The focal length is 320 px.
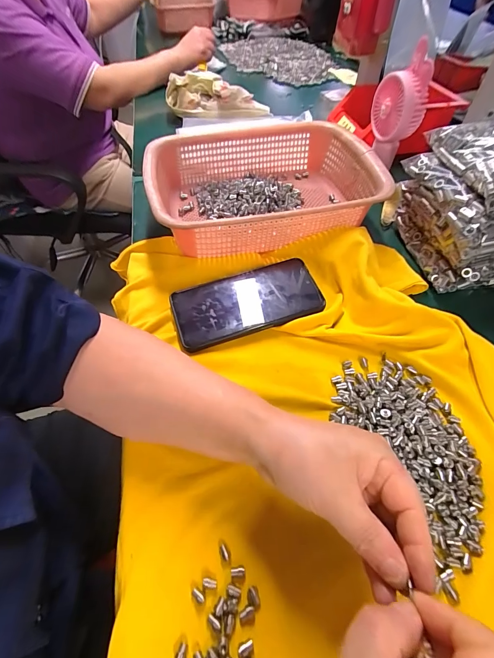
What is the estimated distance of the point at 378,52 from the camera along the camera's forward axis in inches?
21.36

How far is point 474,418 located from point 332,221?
252mm

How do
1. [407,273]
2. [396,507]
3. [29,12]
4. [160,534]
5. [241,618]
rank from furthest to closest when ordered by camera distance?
[29,12] → [407,273] → [160,534] → [241,618] → [396,507]

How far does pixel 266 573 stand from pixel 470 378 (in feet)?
0.849

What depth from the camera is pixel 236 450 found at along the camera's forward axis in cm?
22.0

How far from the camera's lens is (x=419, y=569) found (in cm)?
16.1

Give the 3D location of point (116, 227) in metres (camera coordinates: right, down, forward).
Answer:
(-0.418, -0.323, 1.006)

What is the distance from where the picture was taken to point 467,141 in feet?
1.132

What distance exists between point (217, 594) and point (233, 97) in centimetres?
76.4

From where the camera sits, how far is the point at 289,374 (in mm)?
321

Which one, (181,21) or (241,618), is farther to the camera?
(181,21)

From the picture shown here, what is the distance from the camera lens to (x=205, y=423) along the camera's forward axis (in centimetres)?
22.2

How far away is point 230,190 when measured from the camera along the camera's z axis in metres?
0.459

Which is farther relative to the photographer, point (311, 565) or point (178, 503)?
point (178, 503)

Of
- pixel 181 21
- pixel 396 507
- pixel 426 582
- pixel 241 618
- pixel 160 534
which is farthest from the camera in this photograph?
pixel 181 21

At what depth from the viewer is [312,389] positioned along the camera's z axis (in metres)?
0.314

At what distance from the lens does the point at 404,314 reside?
0.333 metres

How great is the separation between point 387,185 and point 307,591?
407 millimetres

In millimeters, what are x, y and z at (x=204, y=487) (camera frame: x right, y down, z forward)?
(-35, 129, 254)

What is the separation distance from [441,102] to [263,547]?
0.659m

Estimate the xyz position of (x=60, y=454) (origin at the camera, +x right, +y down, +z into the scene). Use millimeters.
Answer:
(-258, 174, 427)

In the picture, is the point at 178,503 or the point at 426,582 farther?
the point at 178,503

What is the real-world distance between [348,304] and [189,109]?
56.0 cm
